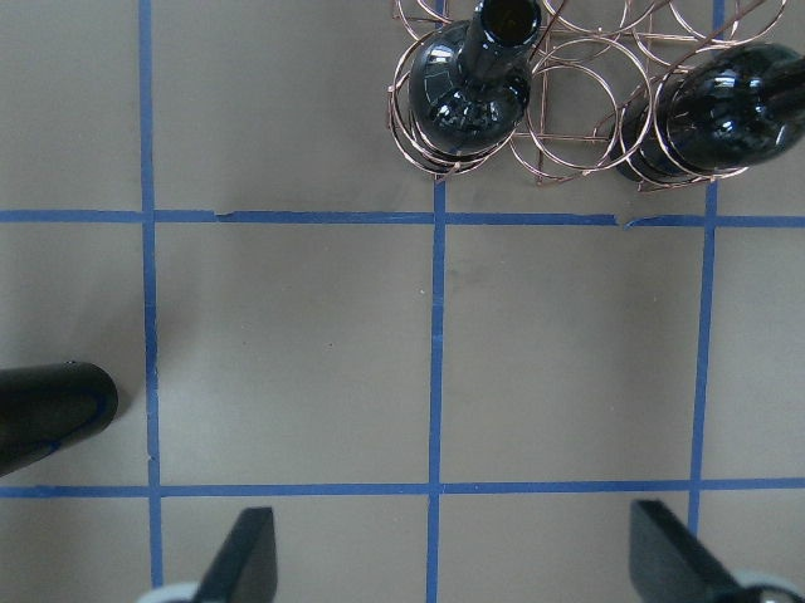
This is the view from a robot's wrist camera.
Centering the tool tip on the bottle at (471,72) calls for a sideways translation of 2.0 cm to the right.
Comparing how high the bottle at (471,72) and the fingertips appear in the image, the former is higher.
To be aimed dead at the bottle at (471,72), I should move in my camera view up.
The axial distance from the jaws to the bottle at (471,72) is 14.1 cm.
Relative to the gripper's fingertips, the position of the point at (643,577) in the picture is lower.
